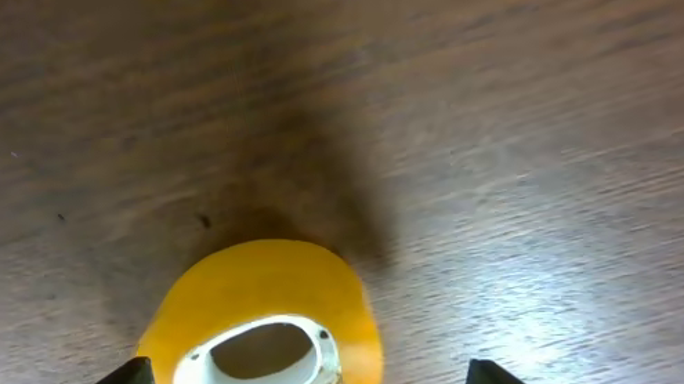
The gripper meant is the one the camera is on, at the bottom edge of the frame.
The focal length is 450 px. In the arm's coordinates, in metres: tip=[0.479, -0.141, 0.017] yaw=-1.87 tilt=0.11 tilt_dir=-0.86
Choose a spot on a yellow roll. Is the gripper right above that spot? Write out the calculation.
Yellow roll: at (263, 351)
Where the gripper would land: (310, 353)
Gap right in the image ≈ -0.011 m
Gap up in the image ≈ -0.011 m
Image right, in the arm's axes = (cos(yaw), sin(yaw)) = (cos(-1.87), sin(-1.87)) = (-0.295, -0.956)
Image up, in the arm's axes = (-sin(yaw), cos(yaw)) = (0.956, -0.295)
Move = gap right · image right + gap up · image up = -0.011 · (-0.295, -0.956) + (-0.011) · (0.956, -0.295) = (-0.007, 0.014) m
Goal = tip + move = (0.479, -0.141) + (-0.007, 0.014) = (0.472, -0.127) m
Distance to move = √((-0.007)² + 0.014²) = 0.016 m
Lined up (within 0.02 m)? 0.016 < 0.02, so yes
